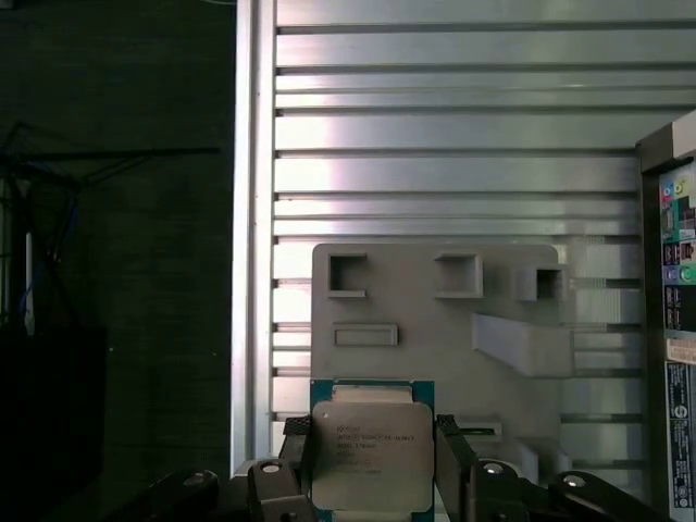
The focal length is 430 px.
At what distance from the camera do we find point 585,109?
15.44 inches

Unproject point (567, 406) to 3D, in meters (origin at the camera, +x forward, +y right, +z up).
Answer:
(0.379, 0.196, -0.125)

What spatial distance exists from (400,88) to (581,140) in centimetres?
17.2

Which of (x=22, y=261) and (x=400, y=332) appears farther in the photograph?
(x=22, y=261)

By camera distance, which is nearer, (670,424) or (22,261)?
(670,424)

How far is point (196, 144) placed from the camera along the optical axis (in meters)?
1.278

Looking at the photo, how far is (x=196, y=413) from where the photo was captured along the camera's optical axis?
121.6 cm

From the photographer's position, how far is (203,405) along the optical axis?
121.6 cm

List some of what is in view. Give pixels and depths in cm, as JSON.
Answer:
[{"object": "cpu", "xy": [371, 442], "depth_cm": 15.0}]

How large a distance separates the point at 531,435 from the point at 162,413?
112.2 cm

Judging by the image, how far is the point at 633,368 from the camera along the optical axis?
0.379m

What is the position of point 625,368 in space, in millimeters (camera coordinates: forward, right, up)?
(379, 248, -91)

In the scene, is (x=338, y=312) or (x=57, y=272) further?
(x=57, y=272)

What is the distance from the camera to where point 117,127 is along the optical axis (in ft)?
4.239

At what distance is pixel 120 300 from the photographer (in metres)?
1.249

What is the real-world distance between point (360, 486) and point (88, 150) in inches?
56.92

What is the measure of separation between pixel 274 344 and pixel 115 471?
1.138 metres

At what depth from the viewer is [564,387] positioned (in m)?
0.380
